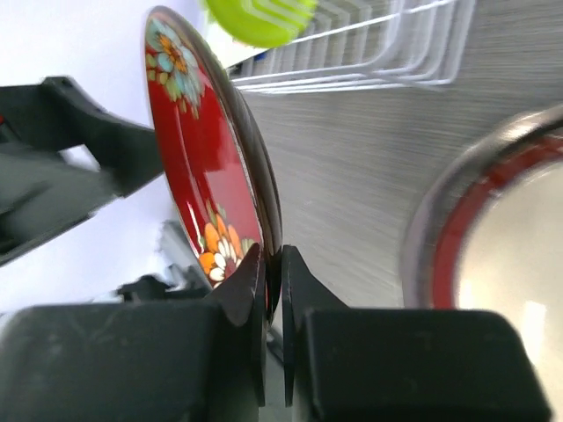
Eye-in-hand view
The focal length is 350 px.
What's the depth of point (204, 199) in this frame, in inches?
About 8.4 inches.
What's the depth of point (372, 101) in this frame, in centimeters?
About 34.8 centimeters.
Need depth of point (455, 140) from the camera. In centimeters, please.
About 27.6 centimeters.
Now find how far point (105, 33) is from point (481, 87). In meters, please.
About 0.674 meters.
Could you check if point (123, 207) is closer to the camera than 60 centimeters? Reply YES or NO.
NO.
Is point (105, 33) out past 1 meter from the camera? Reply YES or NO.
NO.
